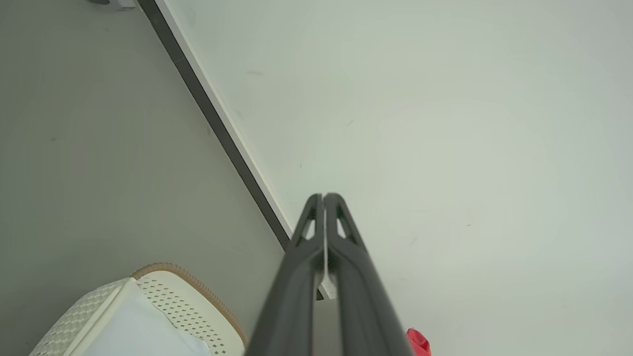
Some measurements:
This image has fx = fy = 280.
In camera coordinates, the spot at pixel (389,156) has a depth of 0.754 m.
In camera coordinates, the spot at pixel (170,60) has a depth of 0.720 m.
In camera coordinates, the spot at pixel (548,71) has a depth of 0.593 m.
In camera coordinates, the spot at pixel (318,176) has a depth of 0.825 m.
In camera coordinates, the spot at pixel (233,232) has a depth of 0.774 m.
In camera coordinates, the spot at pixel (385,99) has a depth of 0.686 m.
